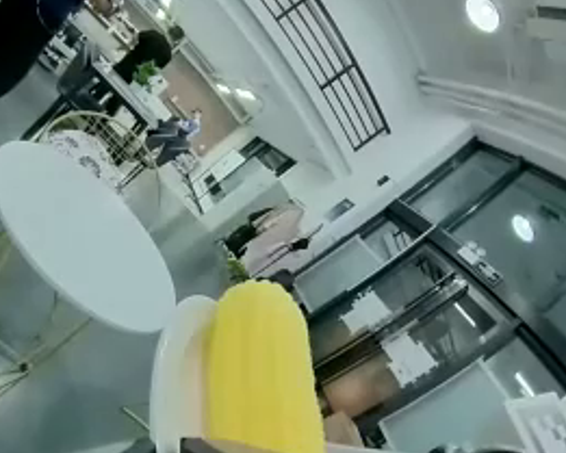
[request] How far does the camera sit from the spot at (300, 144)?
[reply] 619.6 centimeters, roughly.
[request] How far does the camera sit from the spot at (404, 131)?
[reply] 605.8 centimeters, roughly.
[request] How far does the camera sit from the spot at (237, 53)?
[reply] 525.1 centimeters, roughly.
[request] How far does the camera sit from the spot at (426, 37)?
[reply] 524.9 centimeters, roughly.
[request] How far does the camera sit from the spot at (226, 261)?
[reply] 493.0 centimeters, roughly.
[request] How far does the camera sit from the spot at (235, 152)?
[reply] 633.6 centimeters, roughly.
